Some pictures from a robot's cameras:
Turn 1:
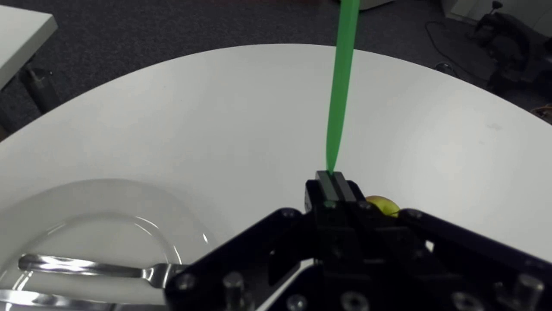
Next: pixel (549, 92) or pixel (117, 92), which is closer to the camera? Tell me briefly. Looks like pixel (117, 92).
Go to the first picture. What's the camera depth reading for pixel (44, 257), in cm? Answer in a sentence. It's 30.3 centimeters away.
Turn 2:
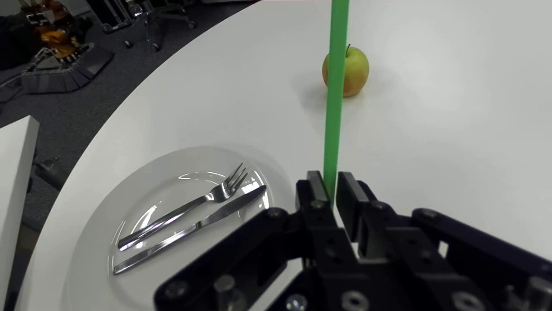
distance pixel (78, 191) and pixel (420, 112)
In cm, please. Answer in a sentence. They're about 52.3 centimeters apart.
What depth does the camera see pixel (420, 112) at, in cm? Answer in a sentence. Pixel (420, 112) sits about 39.3 centimeters away.
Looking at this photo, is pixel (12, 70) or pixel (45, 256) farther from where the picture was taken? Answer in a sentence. Pixel (12, 70) is the more distant one.
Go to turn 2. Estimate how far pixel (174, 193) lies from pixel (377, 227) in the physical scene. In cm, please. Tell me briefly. About 33.9 centimeters apart.
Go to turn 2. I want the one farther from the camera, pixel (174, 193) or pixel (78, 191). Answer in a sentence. Pixel (78, 191) sits farther back.
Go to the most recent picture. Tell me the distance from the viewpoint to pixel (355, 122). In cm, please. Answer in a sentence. I'd say 41.1 centimeters.
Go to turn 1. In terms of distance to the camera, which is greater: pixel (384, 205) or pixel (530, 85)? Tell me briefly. Probably pixel (530, 85).
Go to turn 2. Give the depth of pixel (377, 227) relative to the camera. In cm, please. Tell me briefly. Maybe 10.8 centimeters.
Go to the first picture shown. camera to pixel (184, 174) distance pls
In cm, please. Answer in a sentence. I'd estimate 40.5 centimeters.
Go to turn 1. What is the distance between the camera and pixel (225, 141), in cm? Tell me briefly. Looks like 45.4 centimeters.
